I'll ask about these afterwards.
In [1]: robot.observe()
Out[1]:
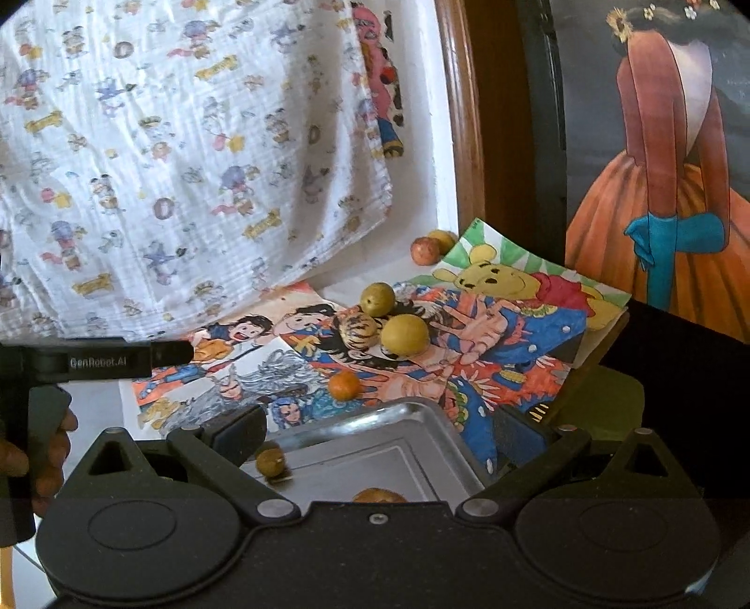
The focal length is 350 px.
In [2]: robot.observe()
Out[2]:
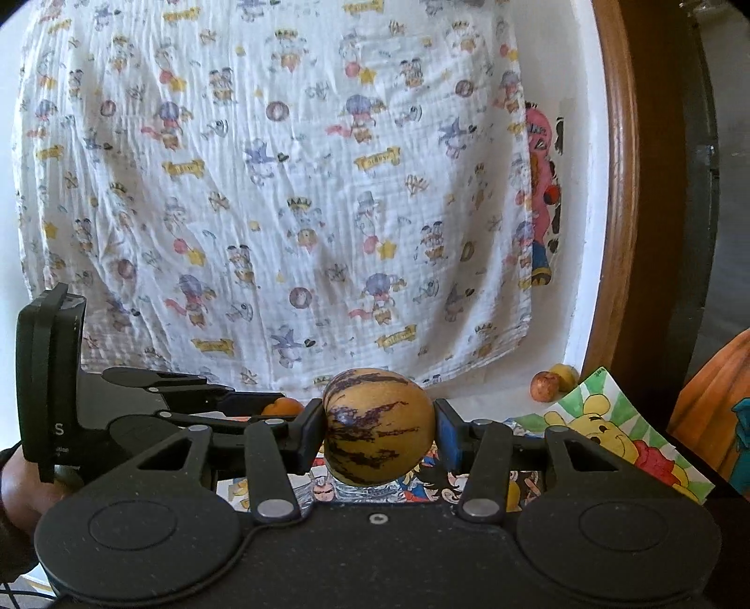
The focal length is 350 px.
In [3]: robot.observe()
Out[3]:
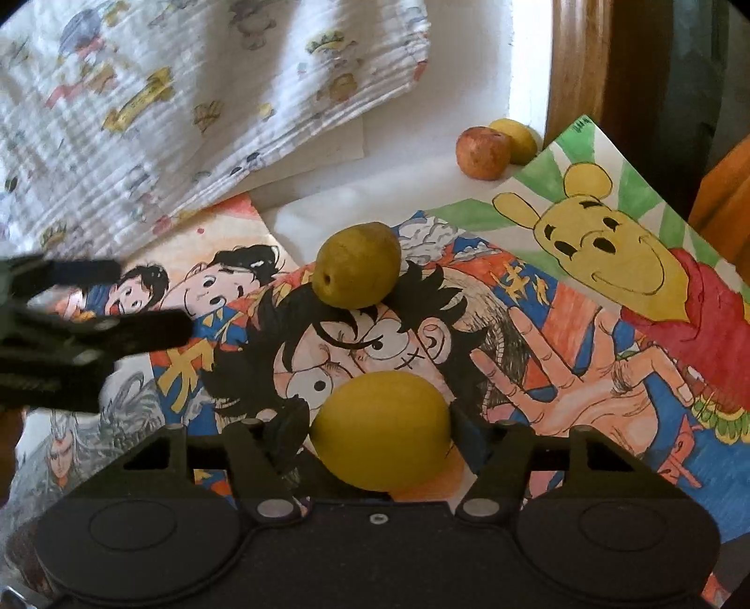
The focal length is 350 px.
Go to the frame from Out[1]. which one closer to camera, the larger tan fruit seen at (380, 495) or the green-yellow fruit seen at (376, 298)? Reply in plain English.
Should be the larger tan fruit.
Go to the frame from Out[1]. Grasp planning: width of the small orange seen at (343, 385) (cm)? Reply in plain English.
Best guess: 3.7 cm.
